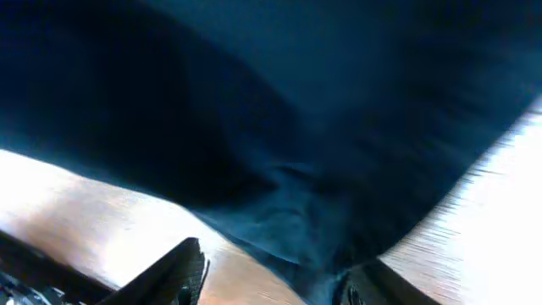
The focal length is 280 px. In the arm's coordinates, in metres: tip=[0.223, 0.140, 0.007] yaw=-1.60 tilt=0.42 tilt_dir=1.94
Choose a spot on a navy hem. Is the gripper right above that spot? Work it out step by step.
Navy hem: at (296, 213)
Spot straight below the gripper: (286, 216)
Error right in the image ~ 0.004 m
Error up in the image ~ 0.003 m
Image right, in the arm's axes = (cos(yaw), sin(yaw)) = (cos(-1.60), sin(-1.60)) = (-0.029, -1.000)
Image up, in the arm's axes = (-sin(yaw), cos(yaw)) = (1.000, -0.029)
Move = error right * image right + error up * image up = 0.004 * (-0.029, -1.000) + 0.003 * (1.000, -0.029) = (0.003, -0.004) m
Target = tip + move = (0.223, 0.140) + (0.003, -0.004) = (0.226, 0.136) m
Distance to move = sqrt(0.003**2 + (-0.004)**2) = 0.005 m
Lined up (within 0.02 m)? 0.005 < 0.02, so yes
